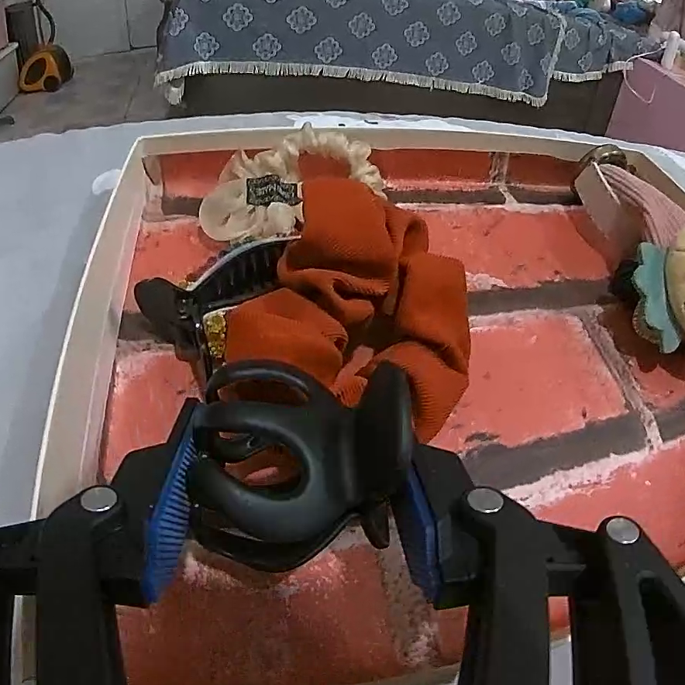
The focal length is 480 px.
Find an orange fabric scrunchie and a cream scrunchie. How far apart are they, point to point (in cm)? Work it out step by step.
Orange fabric scrunchie: at (360, 279), depth: about 14.3 cm
Cream scrunchie: at (227, 219), depth: about 21.4 cm
Offset in the image plane: about 5.7 cm
Depth offset = 21.4 - 14.3 = 7.1 cm
Straight-line distance = sqrt(offset in the image plane^2 + depth offset^2) = sqrt(5.7^2 + 7.1^2) = 9.1 cm
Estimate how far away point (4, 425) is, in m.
0.145
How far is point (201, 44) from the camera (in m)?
1.196
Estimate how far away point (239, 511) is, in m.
0.086
